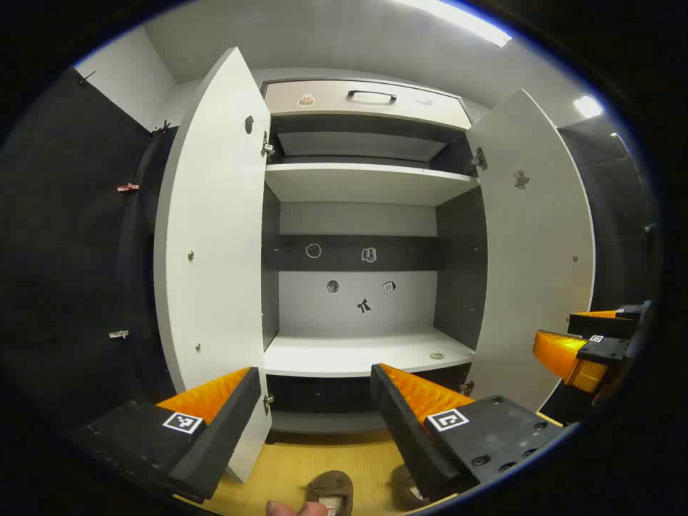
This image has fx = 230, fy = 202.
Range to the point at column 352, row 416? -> 43.9 cm
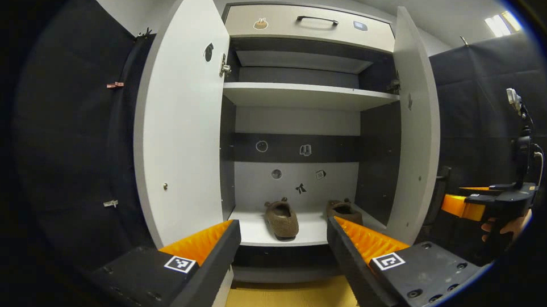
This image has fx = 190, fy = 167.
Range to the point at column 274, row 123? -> 66.1 cm
